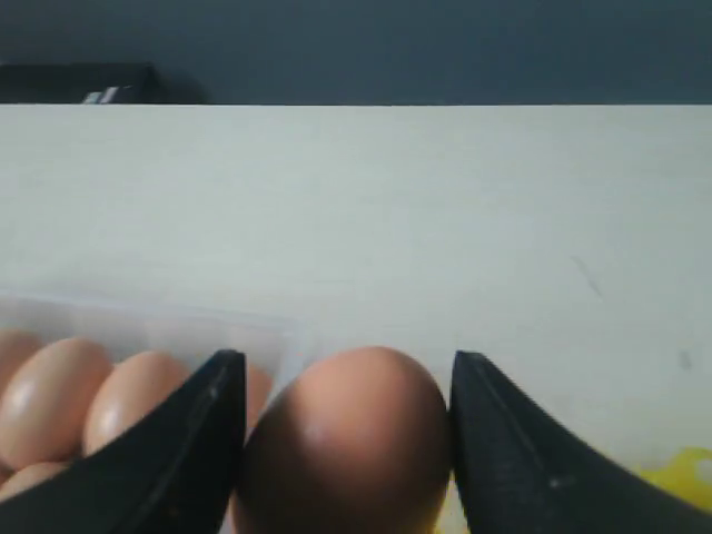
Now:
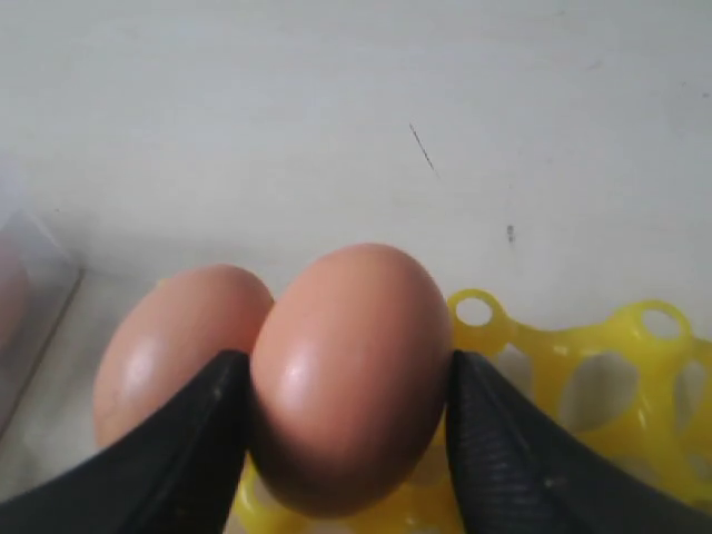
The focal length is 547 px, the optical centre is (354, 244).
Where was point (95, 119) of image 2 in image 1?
[307, 262]
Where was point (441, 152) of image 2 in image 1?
[614, 290]
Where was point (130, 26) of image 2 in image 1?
[320, 177]
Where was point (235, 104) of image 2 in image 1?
[421, 246]
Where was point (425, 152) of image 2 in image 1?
[600, 290]
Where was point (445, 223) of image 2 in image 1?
[632, 356]
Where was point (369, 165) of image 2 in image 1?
[551, 301]
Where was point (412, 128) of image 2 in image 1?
[583, 266]
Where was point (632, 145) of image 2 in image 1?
out of view
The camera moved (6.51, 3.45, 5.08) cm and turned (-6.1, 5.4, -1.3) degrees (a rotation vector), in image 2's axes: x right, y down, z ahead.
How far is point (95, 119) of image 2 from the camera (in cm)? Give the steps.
Match in image 1: (307, 262)
Lens distortion: small
With the camera's turn undone = (307, 262) rotated by (6.1, -5.4, 1.3) degrees = (255, 202)
Shift in x = 255 − 95 = 160 px
Pixels from centre = 255 − 354 = -99 px
Depth = (focal length × move right − pixels from centre × move ahead) / shift = (547 × 6.51 − (-99) × 5.08) / 160 = (3560.97 − (-502.92)) / 160 = 4063.89 / 160 = 25.4 cm
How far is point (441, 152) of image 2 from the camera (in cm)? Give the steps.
Match in image 1: (614, 290)
Lens distortion: small
With the camera's turn undone = (614, 290) rotated by (6.1, -5.4, 1.3) degrees = (552, 236)
Shift in x = 552 − 441 = 111 px
Pixels from centre = 552 − 354 = 198 px
Depth = (focal length × move right − pixels from centre × move ahead) / shift = (547 × 6.51 − 198 × 5.08) / 111 = (3560.97 − 1005.84) / 111 = 2555.13 / 111 = 23.0 cm
